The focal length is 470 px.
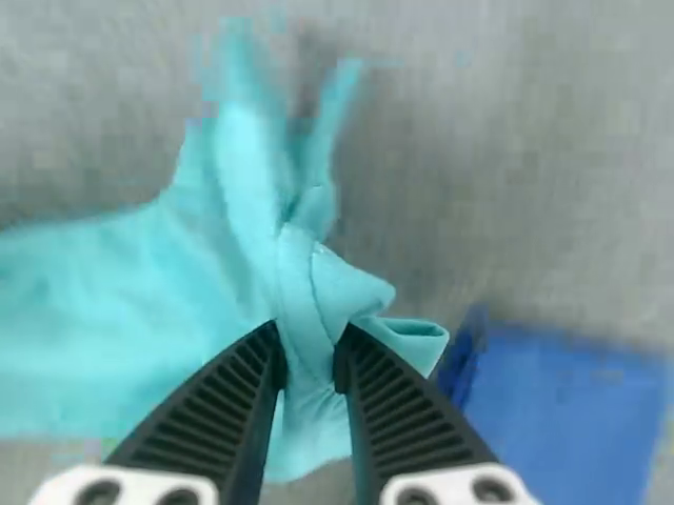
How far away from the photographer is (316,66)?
0.26 meters

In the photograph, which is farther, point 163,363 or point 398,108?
point 398,108

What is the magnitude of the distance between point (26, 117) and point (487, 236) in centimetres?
25.2

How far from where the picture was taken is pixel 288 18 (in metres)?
0.25

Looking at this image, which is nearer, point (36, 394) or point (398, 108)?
point (36, 394)

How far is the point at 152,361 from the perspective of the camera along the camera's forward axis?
8.03 inches

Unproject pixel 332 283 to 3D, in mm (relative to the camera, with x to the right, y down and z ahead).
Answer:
(-4, 8, 129)

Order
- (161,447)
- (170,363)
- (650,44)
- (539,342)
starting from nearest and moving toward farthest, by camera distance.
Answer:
(161,447), (170,363), (539,342), (650,44)

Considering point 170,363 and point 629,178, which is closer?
point 170,363

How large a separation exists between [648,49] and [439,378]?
23.2 centimetres

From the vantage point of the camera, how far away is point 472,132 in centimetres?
27.0

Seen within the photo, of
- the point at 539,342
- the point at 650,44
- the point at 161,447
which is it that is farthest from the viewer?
the point at 650,44

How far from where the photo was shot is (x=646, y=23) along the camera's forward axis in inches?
11.12

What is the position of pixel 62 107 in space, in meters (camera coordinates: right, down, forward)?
(-0.144, -0.073, 0.241)

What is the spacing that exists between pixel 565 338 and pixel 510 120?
4.96 inches

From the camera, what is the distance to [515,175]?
10.84 inches

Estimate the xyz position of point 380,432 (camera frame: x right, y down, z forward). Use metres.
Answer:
(0.006, 0.034, 0.091)

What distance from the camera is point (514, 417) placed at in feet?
0.83

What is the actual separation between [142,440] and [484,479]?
5.8 centimetres

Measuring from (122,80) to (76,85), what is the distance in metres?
0.02

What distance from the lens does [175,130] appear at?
248mm

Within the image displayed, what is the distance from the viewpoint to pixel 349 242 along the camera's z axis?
265 millimetres

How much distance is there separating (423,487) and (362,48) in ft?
0.78
